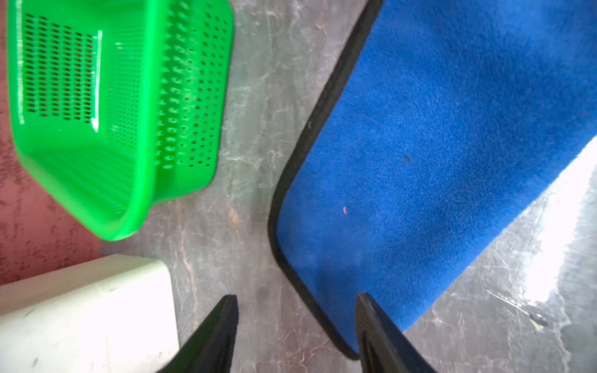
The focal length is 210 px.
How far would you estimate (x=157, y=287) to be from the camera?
11.16 inches

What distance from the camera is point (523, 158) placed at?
11.6cm

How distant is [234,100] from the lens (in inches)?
8.92

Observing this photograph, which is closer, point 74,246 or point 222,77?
point 222,77

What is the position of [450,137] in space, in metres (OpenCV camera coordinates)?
(0.099, -0.028, 0.135)

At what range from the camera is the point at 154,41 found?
132 mm

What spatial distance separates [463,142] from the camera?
0.131 metres

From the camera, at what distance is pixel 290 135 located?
195mm

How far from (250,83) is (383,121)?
5.43 inches

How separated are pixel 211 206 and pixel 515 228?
26.5 cm

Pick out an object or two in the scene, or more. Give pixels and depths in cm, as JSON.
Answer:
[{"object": "dishcloth", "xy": [436, 145], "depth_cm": 13.8}]

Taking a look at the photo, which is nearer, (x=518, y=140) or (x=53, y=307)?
(x=518, y=140)

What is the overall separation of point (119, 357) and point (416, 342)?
0.316 metres

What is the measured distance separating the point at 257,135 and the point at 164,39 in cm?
9.9

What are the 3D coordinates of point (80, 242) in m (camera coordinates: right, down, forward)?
(-0.435, 0.110, 0.420)

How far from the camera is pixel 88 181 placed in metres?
0.233

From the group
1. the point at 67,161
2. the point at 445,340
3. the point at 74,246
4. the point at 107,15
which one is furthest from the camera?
the point at 74,246

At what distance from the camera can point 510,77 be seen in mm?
119
